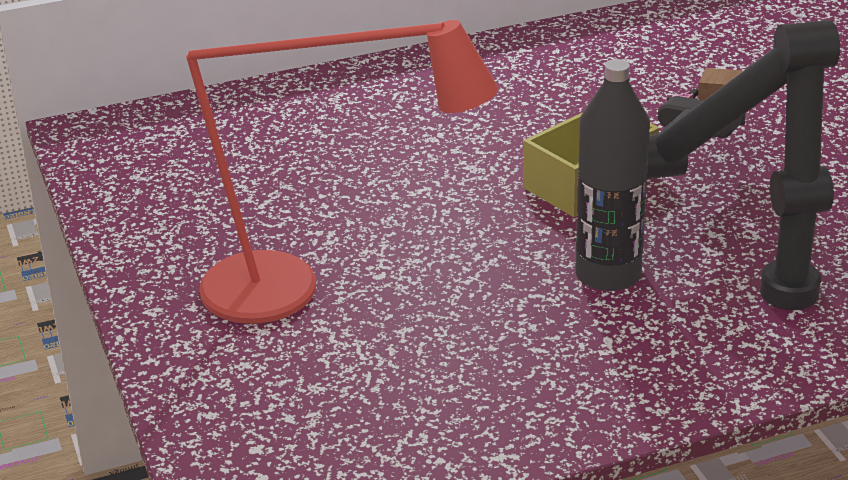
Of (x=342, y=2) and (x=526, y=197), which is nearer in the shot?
(x=526, y=197)

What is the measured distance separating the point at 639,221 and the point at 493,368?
0.278 meters

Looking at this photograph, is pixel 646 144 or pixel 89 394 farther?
pixel 89 394

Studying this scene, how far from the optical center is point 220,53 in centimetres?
202.4

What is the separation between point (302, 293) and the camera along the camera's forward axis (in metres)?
2.186

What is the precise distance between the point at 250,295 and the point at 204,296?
61mm

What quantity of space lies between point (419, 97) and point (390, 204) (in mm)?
311

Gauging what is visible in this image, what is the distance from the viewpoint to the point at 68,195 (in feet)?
7.981

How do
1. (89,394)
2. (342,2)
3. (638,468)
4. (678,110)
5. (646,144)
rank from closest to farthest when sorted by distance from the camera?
(638,468)
(646,144)
(678,110)
(342,2)
(89,394)

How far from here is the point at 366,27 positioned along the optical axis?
2.744 metres

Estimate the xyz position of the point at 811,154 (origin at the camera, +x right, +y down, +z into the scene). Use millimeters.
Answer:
(474, -105, 2053)

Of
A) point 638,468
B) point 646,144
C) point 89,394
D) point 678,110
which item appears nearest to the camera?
point 638,468

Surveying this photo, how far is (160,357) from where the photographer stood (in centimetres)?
211.1

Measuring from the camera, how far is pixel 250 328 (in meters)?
2.156

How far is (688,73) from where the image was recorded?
2685 millimetres

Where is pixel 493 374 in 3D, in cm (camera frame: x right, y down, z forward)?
(8.5, 16.5, 206.5)

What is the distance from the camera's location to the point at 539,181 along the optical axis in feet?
7.810

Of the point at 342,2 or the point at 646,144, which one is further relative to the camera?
the point at 342,2

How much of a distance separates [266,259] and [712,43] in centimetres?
92.7

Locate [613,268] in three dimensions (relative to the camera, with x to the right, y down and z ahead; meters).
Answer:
(0.246, 0.037, 2.183)

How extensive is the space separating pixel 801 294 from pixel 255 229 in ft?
2.462

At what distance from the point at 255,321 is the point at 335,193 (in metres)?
0.326

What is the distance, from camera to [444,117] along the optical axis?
2.590 metres
